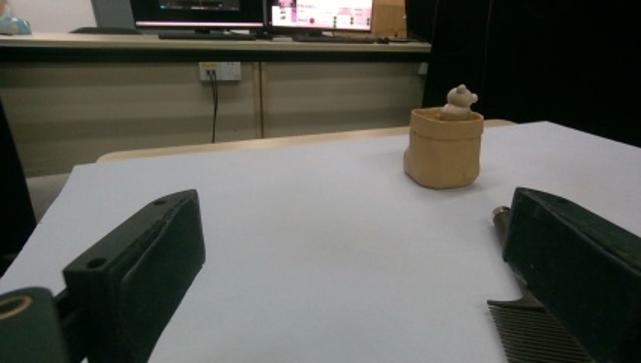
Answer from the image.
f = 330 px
<question>Which is farther from the spot the photo was taken from, the cup or the comb?</question>
<answer>cup</answer>
<question>How wide is the cup, so I know how far to open the claw (cm)? Digits only.</question>
<answer>7.6</answer>
